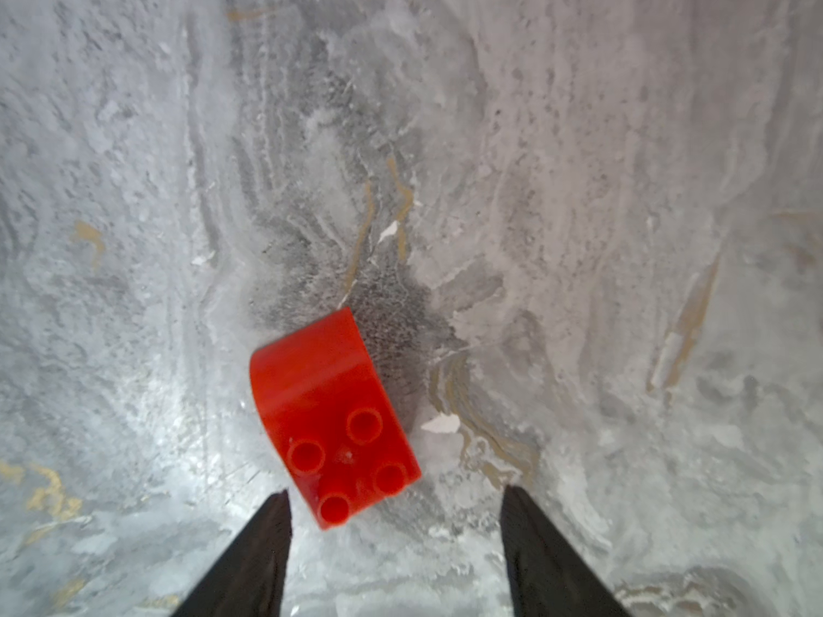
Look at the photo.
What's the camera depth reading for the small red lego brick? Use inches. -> 3.6
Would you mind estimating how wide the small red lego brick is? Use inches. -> 1.2
